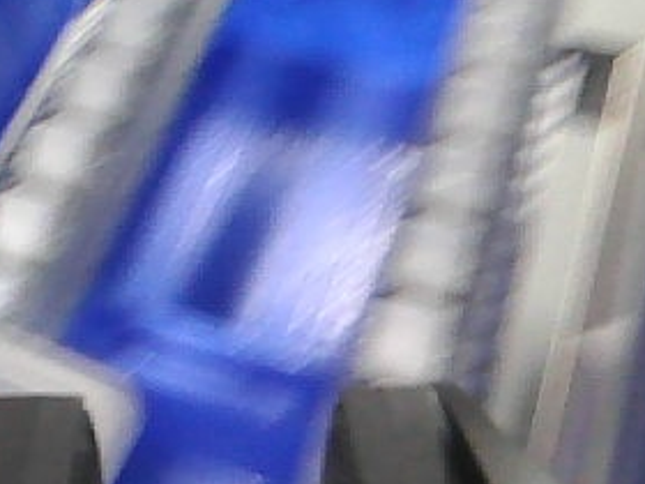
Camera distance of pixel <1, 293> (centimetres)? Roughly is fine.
41 cm
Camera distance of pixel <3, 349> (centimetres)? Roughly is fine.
37 cm
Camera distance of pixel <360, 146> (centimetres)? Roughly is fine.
102 cm
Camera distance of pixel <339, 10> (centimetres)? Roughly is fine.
100 cm
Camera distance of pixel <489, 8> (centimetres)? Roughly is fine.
52 cm
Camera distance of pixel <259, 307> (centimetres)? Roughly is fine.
94 cm
